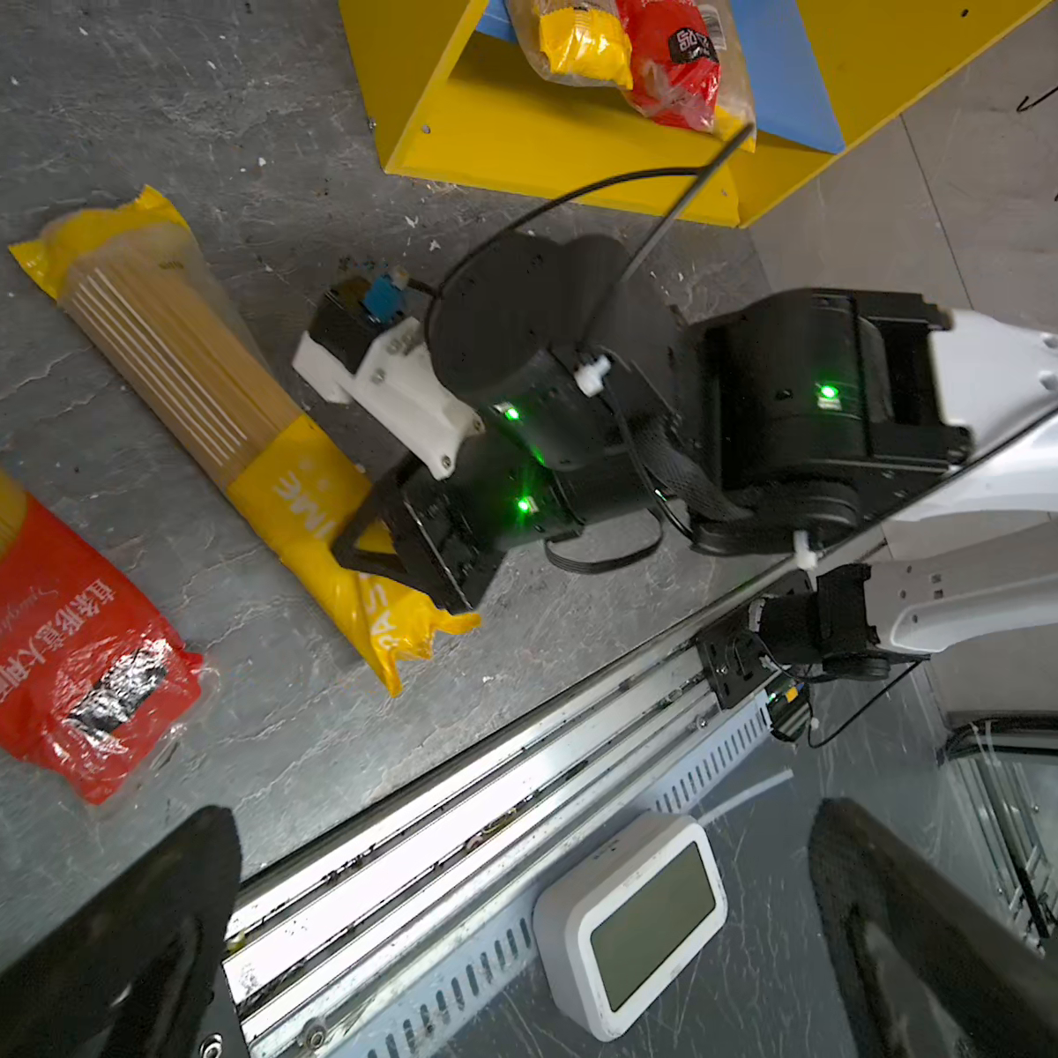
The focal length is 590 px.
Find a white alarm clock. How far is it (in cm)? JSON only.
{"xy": [626, 920], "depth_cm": 38.6}
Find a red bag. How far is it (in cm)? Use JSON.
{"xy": [673, 63], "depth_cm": 40.4}
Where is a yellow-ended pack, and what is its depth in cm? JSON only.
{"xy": [120, 266], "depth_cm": 30.9}
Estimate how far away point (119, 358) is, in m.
0.319
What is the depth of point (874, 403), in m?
0.212
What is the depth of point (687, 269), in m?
0.681
